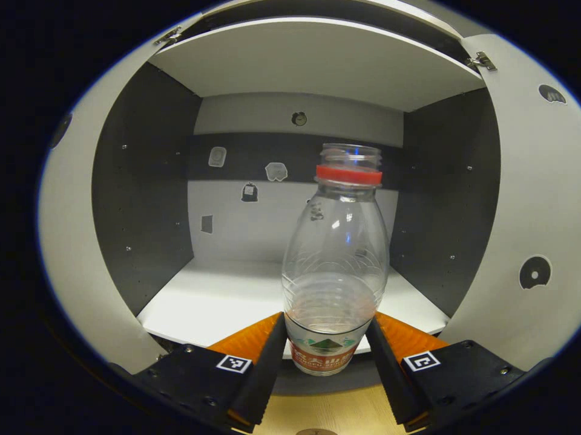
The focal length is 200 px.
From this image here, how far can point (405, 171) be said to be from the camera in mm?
371

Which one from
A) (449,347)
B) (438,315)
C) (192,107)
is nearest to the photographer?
(449,347)

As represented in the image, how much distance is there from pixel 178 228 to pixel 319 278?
0.376 meters

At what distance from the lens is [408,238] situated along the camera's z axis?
0.351 metres

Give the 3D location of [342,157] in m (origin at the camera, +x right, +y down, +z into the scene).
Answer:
(0.022, -0.030, 0.078)

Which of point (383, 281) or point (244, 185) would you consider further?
point (244, 185)

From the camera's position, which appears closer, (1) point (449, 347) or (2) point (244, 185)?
(1) point (449, 347)

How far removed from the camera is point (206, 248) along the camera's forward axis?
427 millimetres

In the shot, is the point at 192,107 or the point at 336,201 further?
the point at 192,107

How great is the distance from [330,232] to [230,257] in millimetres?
396

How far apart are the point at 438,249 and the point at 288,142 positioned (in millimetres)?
375

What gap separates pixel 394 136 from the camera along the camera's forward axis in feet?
1.224

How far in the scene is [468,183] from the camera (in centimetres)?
18.9

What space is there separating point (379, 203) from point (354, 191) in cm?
36.2

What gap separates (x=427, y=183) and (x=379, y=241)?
0.311 metres

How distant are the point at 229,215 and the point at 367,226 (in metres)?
0.369

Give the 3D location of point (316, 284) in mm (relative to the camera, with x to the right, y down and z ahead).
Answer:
(12, 38, 89)

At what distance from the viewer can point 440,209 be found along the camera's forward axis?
25.6cm

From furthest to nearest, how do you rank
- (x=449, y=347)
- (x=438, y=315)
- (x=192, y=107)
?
(x=192, y=107), (x=438, y=315), (x=449, y=347)

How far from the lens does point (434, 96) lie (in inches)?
8.58

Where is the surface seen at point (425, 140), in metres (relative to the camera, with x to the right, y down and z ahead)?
(0.263, -0.182, 0.290)

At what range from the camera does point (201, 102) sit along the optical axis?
355 millimetres

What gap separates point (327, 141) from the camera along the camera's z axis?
0.380 metres
